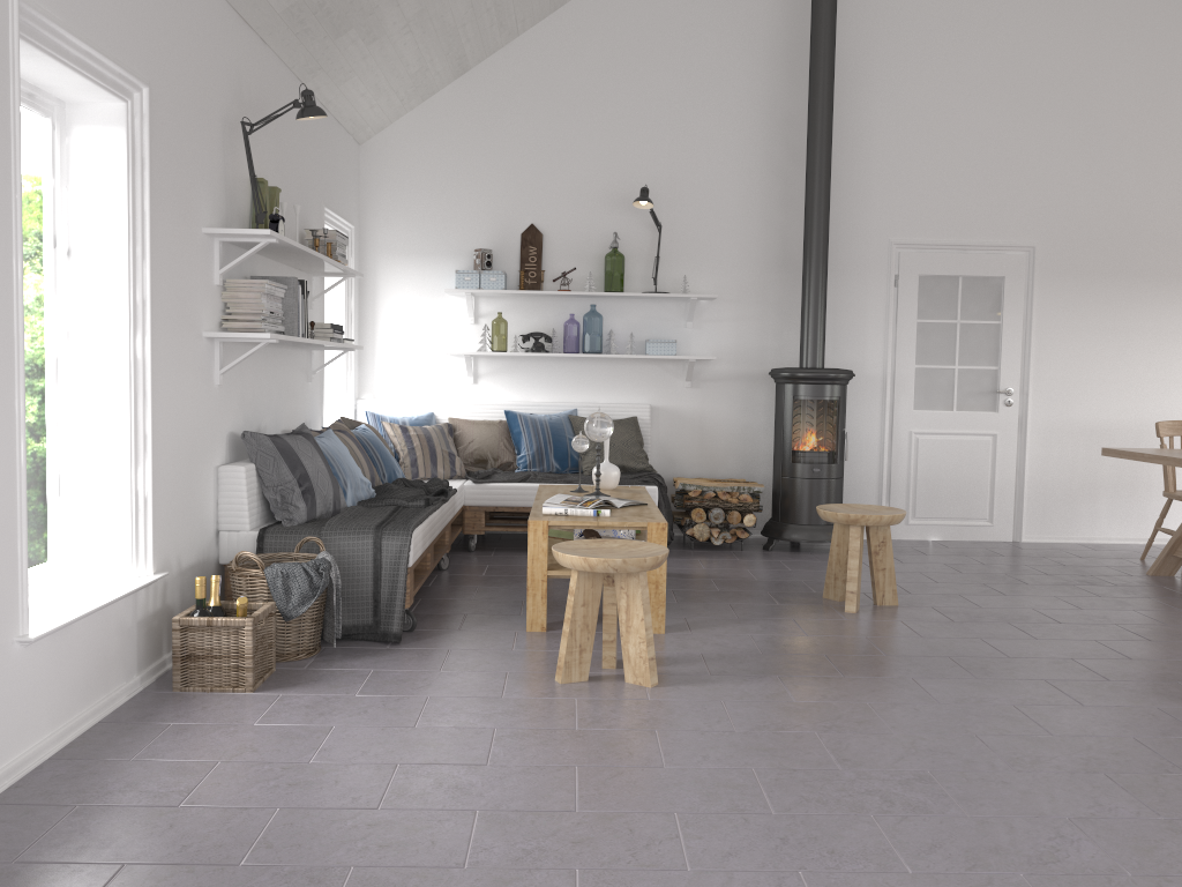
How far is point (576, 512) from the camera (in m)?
4.620
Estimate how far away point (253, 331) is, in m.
4.434
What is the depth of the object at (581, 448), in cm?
549.7
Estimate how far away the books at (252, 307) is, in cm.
445.1
